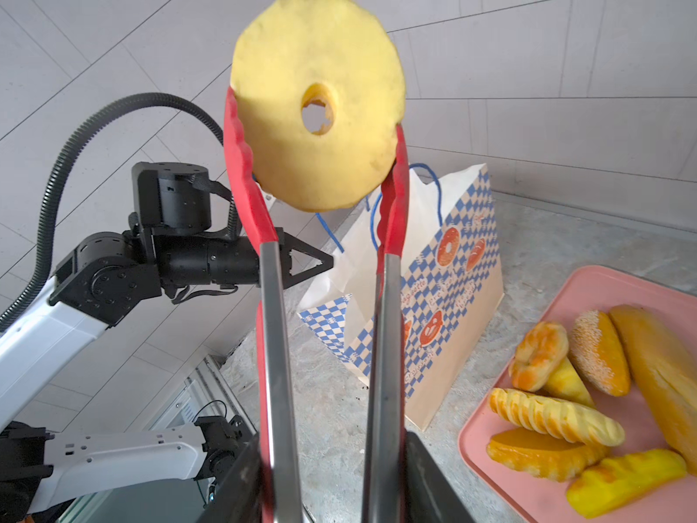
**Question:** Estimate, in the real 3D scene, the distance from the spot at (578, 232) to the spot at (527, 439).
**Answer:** 382 millimeters

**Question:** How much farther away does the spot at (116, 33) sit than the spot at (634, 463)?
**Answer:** 155 millimeters

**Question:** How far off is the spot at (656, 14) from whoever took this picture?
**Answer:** 397 millimeters

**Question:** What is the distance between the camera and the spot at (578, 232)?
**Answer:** 574 millimeters

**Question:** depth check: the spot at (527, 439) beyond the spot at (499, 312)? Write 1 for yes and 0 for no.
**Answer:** 0

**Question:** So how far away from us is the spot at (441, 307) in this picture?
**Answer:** 413 millimeters

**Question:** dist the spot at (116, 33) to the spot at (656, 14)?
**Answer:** 755 millimeters

